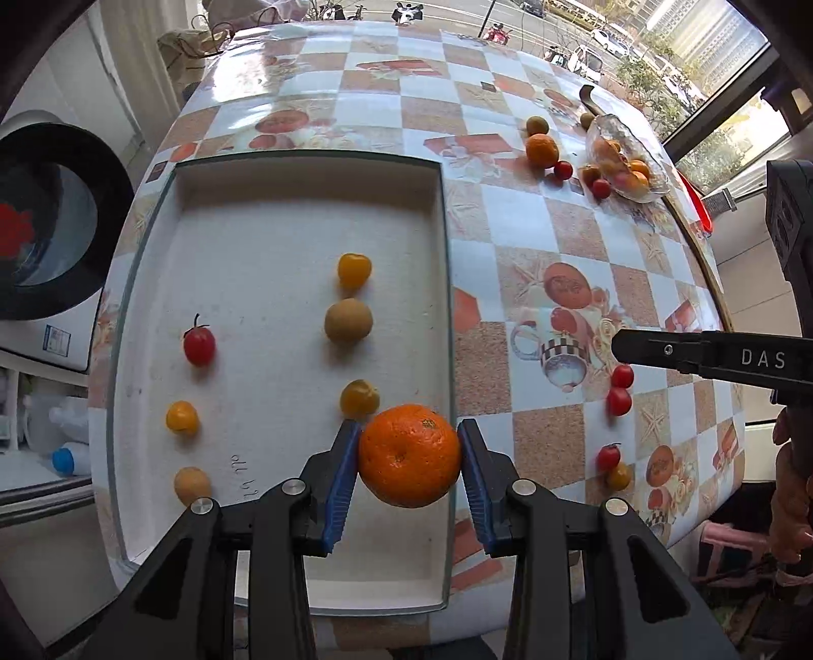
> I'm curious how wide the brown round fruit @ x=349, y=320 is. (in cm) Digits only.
2.7
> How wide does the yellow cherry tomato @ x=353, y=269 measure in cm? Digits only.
2.0
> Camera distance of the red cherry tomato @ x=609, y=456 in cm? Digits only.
19.4
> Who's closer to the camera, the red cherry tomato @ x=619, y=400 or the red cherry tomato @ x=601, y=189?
red cherry tomato @ x=619, y=400
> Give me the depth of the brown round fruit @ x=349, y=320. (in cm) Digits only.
16.8
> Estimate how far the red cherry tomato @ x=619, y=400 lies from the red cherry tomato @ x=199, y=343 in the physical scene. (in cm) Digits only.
29.4
